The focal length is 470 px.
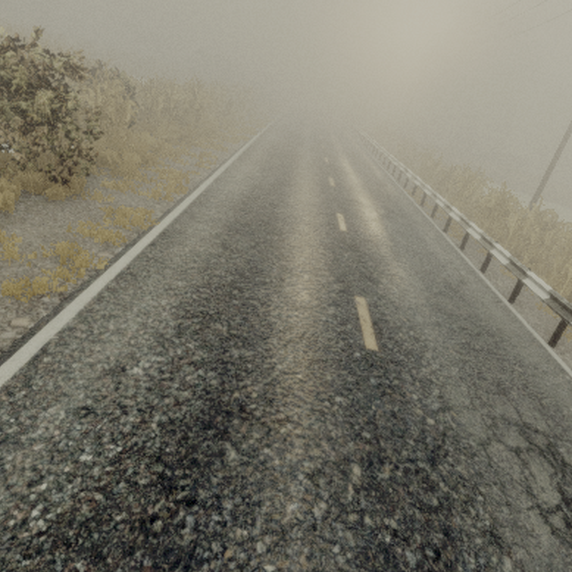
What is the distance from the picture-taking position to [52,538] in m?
2.86

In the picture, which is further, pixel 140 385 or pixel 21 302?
pixel 21 302

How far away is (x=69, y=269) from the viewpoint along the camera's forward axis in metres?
6.78

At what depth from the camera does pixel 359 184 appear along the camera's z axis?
19056 millimetres

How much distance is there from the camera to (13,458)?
11.2 ft

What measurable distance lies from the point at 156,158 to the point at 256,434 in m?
11.5

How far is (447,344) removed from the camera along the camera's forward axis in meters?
6.89

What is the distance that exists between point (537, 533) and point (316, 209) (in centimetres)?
1020

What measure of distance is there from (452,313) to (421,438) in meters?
4.13

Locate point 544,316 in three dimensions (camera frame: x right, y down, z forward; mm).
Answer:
(5894, 721, 10302)

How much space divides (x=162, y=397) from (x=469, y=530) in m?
2.91

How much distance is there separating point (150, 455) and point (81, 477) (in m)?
0.51

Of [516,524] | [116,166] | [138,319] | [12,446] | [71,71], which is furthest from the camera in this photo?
[116,166]

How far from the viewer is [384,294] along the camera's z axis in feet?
26.8

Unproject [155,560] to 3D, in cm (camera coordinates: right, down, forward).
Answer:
(-81, 173, 283)

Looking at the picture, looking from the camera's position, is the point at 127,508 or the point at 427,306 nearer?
the point at 127,508

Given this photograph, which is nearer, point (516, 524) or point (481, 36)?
point (516, 524)

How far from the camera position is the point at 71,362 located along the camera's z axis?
4602mm

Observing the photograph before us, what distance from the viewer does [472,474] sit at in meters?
4.23

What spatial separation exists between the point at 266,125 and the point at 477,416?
29.9 metres

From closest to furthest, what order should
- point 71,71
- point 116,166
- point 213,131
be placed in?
point 71,71
point 116,166
point 213,131
